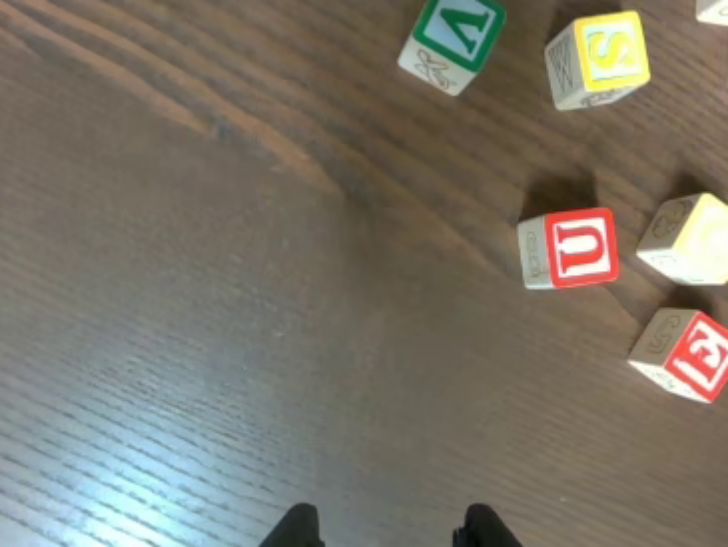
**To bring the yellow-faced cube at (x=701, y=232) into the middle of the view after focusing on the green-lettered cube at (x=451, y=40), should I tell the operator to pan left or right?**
Right

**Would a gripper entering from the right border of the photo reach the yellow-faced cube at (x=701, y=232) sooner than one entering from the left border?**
Yes

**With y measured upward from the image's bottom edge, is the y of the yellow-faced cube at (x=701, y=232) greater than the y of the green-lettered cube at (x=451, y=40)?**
No

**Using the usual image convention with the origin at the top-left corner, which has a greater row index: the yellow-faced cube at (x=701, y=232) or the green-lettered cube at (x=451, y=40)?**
The yellow-faced cube

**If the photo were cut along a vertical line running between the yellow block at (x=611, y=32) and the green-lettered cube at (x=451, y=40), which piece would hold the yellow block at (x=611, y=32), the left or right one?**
Right

